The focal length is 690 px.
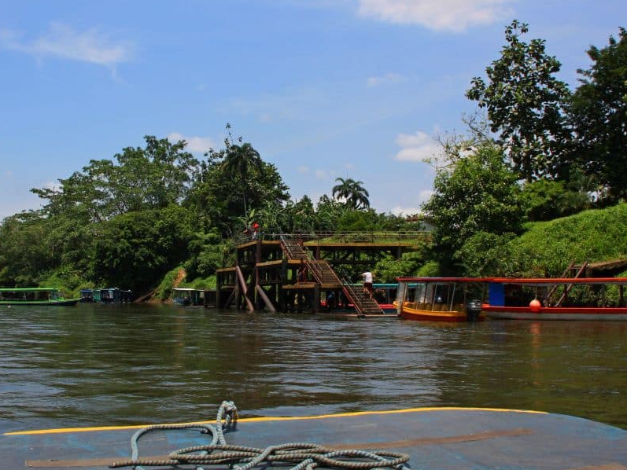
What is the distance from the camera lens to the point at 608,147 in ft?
163

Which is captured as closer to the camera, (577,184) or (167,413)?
(167,413)

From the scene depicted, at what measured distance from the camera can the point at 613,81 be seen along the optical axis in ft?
159

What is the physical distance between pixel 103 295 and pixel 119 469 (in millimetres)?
70086

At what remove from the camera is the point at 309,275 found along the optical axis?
4317cm

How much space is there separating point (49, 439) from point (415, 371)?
33.1 ft

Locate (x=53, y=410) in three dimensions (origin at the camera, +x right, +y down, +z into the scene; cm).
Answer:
(-348, 236, 897)

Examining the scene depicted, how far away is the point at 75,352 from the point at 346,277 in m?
28.2

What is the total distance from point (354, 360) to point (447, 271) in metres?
27.8

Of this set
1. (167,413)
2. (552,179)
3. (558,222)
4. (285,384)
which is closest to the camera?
(167,413)

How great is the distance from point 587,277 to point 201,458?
34.3m

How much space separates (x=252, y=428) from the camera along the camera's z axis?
5082 millimetres

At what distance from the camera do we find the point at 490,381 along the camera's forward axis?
480 inches

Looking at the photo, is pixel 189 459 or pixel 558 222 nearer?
pixel 189 459

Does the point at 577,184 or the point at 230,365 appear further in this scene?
the point at 577,184

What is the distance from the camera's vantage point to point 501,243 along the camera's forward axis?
39.1 m

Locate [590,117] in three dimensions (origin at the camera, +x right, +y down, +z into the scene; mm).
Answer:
(19370, -8261, 49871)

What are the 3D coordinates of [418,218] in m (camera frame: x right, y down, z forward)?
(8.58, -1.33, 57.53)

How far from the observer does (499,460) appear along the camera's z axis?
4.28m

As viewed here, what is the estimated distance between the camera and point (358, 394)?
1068 cm

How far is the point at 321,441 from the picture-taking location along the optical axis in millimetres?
4706

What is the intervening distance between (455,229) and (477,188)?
2.81 meters

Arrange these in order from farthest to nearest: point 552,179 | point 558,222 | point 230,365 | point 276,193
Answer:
1. point 276,193
2. point 552,179
3. point 558,222
4. point 230,365
